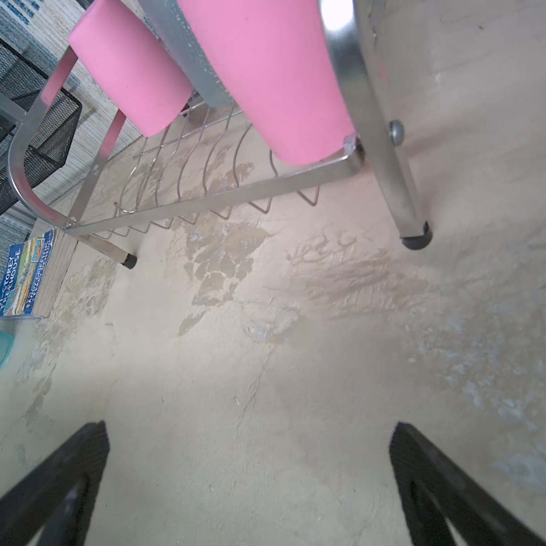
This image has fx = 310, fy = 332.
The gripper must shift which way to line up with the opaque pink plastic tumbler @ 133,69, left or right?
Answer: left
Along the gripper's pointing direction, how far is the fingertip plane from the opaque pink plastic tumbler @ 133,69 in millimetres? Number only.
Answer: 281
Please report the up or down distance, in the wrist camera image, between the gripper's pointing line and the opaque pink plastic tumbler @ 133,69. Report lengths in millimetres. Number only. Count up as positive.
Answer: 115
